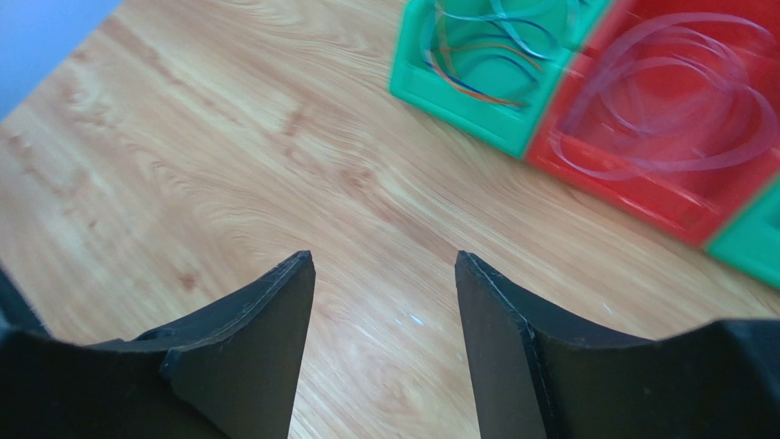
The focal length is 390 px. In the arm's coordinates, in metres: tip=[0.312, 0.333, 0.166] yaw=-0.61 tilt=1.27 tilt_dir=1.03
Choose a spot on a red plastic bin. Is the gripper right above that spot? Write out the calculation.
Red plastic bin: at (686, 202)
Where the gripper would land: (427, 317)
Error right in the image ≈ 0.162 m
Error up in the image ≈ 0.055 m
Image right, in the arm's axes = (cos(yaw), sin(yaw)) = (cos(-0.61), sin(-0.61)) = (0.820, -0.573)
Image up, in the arm's axes = (-sin(yaw), cos(yaw)) = (0.573, 0.820)
Move = error right × image right + error up × image up = 0.162 × (0.820, -0.573) + 0.055 × (0.573, 0.820) = (0.164, -0.048) m
New position = tip + move = (0.312, 0.333) + (0.164, -0.048) = (0.476, 0.285) m
Length of the move = √(0.164² + (-0.048)²) = 0.171 m
Lined up (within 0.02 m)? 0.171 ≥ 0.02, so no
